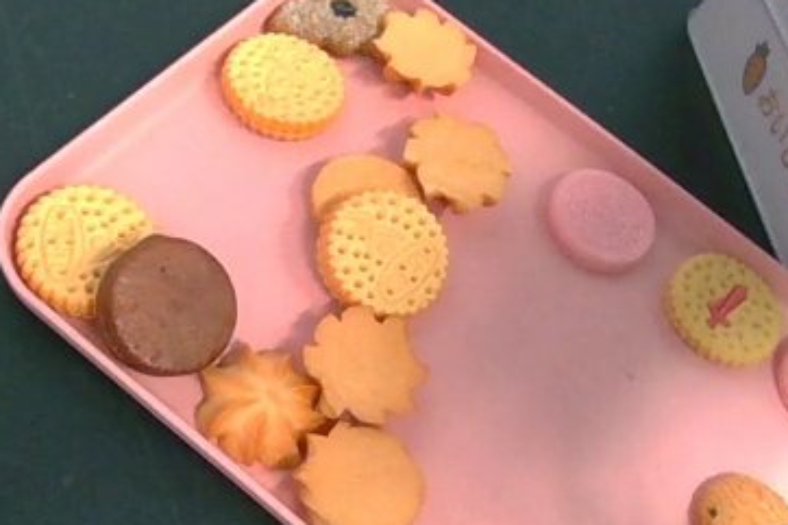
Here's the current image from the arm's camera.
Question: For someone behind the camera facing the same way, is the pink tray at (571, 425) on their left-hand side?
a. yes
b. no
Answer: b. no

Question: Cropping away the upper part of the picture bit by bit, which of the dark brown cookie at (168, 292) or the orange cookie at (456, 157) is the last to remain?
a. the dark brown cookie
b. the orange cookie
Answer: a. the dark brown cookie

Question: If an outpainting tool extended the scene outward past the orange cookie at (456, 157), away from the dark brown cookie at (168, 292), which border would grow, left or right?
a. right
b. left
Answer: a. right

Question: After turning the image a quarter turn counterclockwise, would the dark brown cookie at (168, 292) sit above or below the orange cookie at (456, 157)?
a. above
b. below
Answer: b. below

